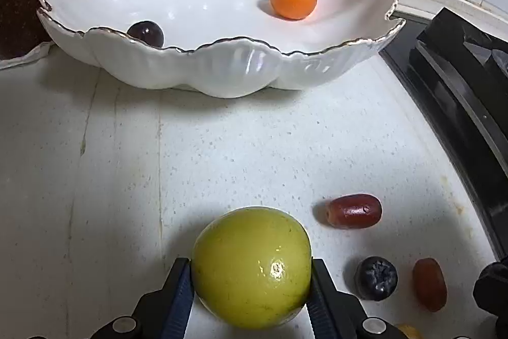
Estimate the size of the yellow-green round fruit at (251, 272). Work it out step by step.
Actual span ~ 4.4 cm
Edges: (251, 207), (251, 328)
Apparent span = 328 - 207 = 121 px
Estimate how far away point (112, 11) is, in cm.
23.0
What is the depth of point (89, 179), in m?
0.159
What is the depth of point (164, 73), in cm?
14.5
